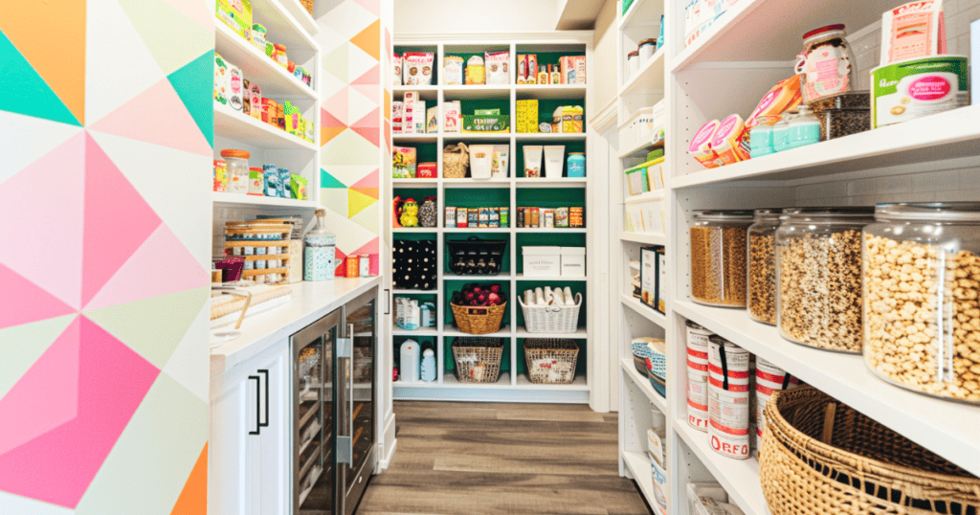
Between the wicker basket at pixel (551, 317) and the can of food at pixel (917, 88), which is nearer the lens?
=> the can of food
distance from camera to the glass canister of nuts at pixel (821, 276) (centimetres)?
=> 95.9 centimetres
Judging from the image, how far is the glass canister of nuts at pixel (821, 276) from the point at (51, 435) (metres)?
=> 1.127 metres
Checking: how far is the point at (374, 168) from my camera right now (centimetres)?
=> 243.6 centimetres
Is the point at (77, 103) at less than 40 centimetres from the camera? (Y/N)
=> N
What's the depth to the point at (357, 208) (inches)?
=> 96.0 inches
